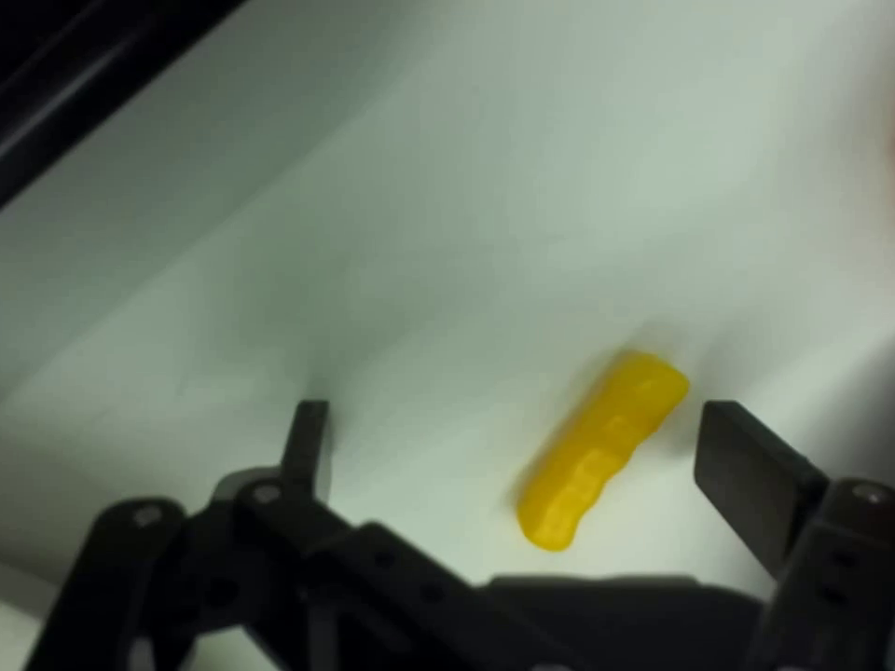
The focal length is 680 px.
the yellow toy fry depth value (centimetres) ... 16
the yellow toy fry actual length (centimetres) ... 5
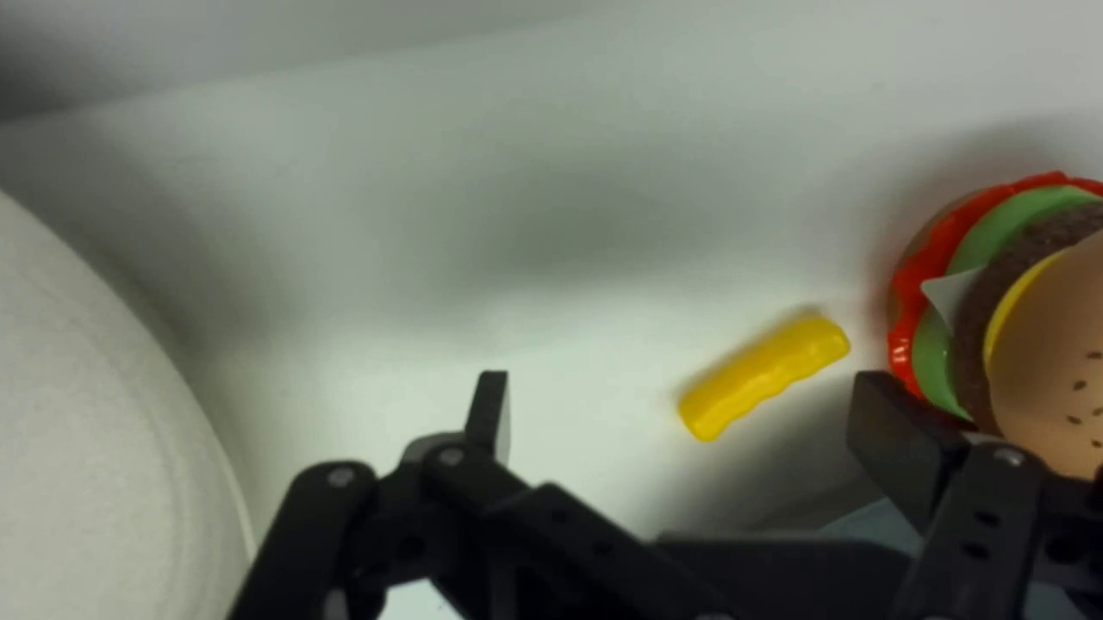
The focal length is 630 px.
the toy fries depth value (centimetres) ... 19
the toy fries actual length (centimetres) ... 5
